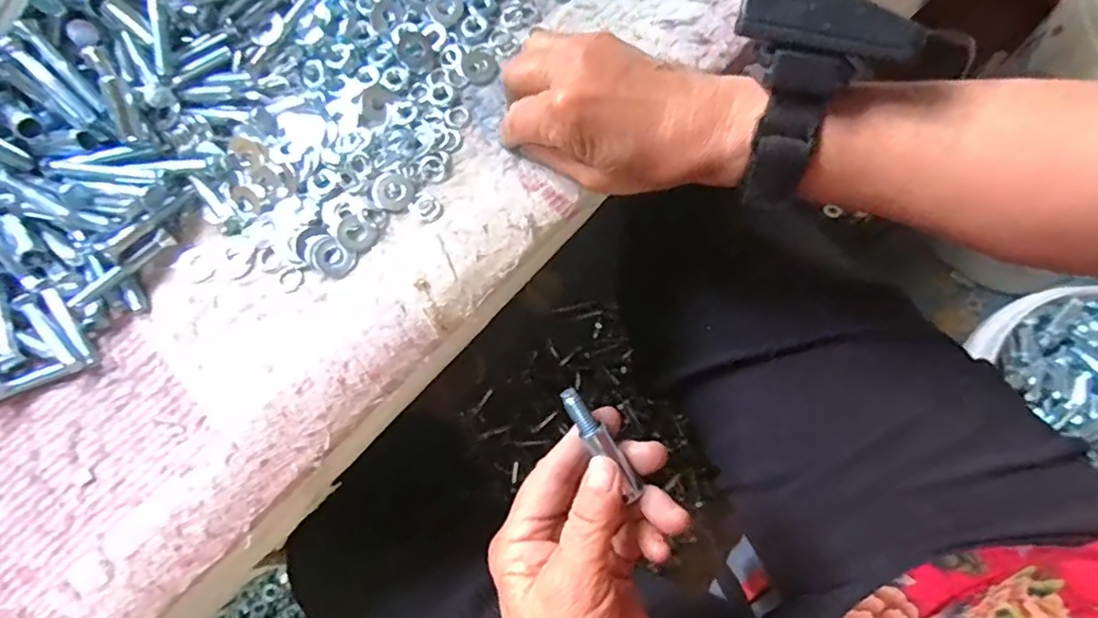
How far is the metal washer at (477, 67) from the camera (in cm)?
35.4
